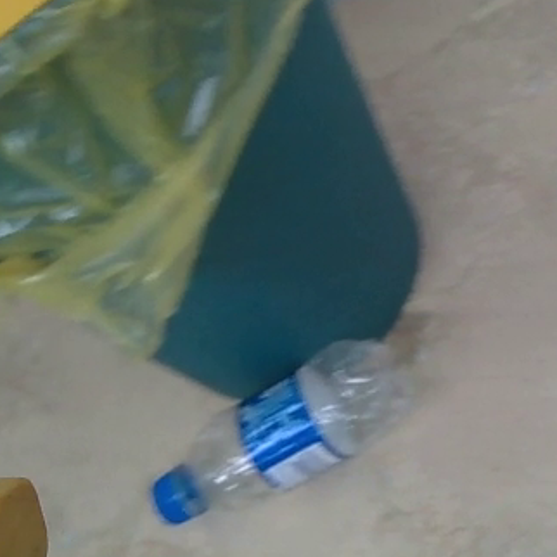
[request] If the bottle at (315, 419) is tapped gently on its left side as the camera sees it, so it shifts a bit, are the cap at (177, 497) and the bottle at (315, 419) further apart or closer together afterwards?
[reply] further apart
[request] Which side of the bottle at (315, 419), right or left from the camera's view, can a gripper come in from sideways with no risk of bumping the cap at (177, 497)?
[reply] right
